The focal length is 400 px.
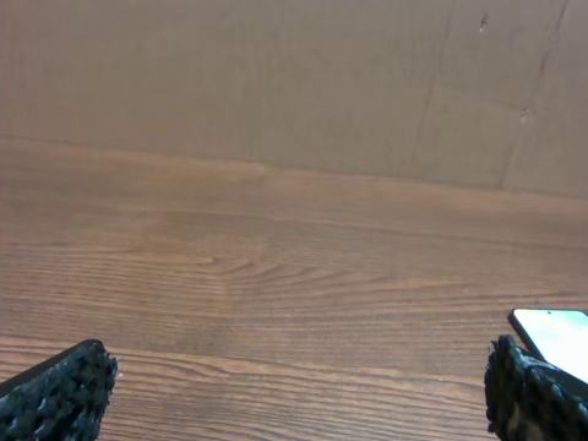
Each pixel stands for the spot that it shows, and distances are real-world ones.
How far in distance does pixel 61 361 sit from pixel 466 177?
0.635 metres

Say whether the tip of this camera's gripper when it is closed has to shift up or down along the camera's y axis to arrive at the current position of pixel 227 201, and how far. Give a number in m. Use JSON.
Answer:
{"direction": "up", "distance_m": 0.058}

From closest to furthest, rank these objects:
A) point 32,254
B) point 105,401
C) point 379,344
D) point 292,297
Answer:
point 105,401 < point 379,344 < point 292,297 < point 32,254

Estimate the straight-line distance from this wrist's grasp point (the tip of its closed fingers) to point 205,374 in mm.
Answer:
217

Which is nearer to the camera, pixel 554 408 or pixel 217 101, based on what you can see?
pixel 554 408

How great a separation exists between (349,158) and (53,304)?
1.431 feet

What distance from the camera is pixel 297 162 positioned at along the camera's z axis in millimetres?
625

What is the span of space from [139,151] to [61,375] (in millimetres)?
601

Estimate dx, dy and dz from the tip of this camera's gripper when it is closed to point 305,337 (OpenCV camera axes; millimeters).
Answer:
(8, 62, 230)

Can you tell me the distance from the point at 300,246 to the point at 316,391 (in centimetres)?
18.2

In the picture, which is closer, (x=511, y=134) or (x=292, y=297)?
(x=292, y=297)

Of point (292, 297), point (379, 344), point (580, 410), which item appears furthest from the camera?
point (292, 297)

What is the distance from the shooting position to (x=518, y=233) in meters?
0.503

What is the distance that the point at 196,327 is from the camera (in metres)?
0.324

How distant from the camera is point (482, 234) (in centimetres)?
49.2

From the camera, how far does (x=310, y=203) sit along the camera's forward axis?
525 mm

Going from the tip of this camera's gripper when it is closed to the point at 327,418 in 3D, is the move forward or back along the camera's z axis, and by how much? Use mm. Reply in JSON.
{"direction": "forward", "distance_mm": 170}

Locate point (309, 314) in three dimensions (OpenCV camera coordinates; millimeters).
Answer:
(14, 82, 348)

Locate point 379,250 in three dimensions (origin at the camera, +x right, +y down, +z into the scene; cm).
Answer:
(9.5, 3.3, 44.3)

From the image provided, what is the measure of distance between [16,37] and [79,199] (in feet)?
0.884

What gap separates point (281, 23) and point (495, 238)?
1.289 feet

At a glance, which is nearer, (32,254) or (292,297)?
(292,297)

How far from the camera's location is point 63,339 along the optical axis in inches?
11.98

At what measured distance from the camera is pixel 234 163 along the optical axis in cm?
61.7

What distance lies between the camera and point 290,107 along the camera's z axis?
0.584 meters

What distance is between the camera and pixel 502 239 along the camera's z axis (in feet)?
1.599

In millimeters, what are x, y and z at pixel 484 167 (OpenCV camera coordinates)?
(297, -83, 611)
